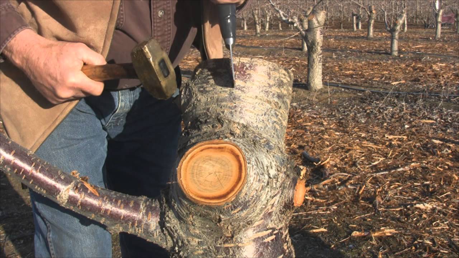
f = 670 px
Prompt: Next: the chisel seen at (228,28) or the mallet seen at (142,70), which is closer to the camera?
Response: the mallet

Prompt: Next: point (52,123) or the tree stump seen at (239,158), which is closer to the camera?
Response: the tree stump seen at (239,158)

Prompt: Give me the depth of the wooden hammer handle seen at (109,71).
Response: 1074 mm

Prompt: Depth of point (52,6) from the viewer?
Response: 1187 mm

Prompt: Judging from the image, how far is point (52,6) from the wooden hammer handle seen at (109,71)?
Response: 209 mm

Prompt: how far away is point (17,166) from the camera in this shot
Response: 1090 mm

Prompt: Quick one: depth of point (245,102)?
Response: 1148 mm

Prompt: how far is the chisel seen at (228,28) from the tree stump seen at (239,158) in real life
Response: 303 mm

